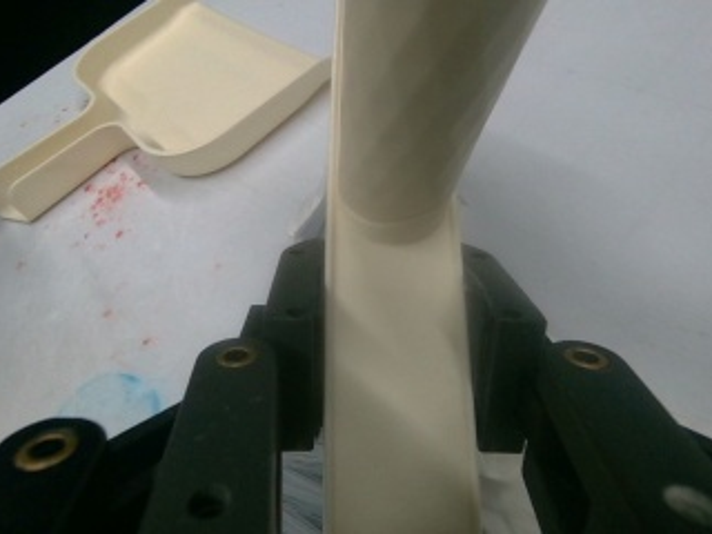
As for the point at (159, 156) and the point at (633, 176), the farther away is the point at (159, 156).
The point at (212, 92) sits 28 cm from the camera.
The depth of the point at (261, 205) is 22 cm.
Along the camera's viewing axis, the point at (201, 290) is 20 cm out.
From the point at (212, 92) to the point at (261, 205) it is 10 cm.
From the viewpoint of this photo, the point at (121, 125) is 25 cm away.
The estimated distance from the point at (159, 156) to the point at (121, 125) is 4 cm.
